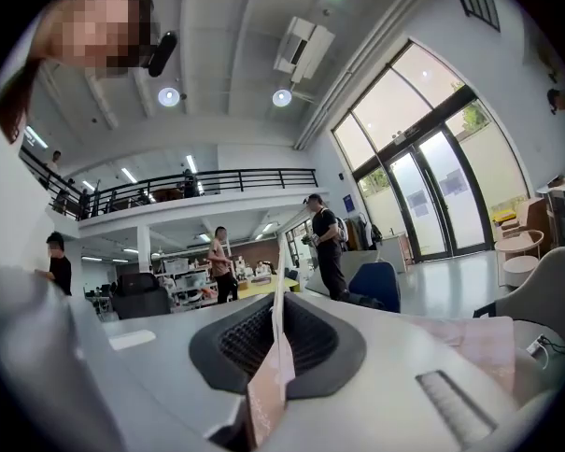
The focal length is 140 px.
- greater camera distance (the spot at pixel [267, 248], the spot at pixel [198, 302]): spot at pixel [267, 248]
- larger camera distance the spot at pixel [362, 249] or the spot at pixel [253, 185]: spot at pixel [253, 185]
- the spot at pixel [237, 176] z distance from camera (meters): 3.89
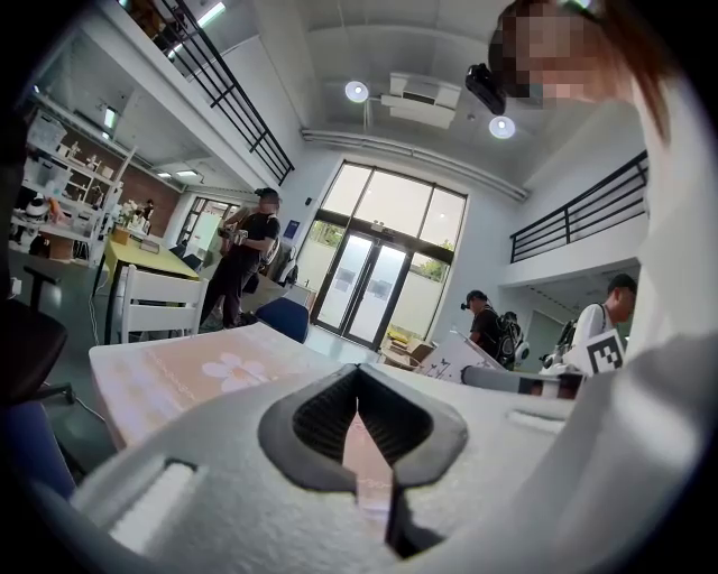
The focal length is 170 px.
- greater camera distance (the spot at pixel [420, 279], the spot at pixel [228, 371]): spot at pixel [420, 279]
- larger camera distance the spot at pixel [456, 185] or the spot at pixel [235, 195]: spot at pixel [235, 195]
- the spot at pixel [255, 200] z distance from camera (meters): 4.13
